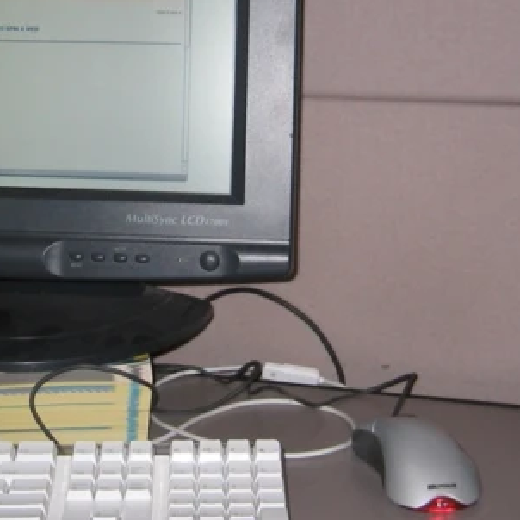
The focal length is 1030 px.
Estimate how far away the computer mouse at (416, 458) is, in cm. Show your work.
Edge pixels: (358, 456), (470, 457)
True size ≈ 7.4 cm
Size in pixels = √((470 - 358)² + (457 - 456)²) = 112 px
Depth = focal length × true size / size in pixels = 1030 × 7.4 / 112 = 68.1 cm
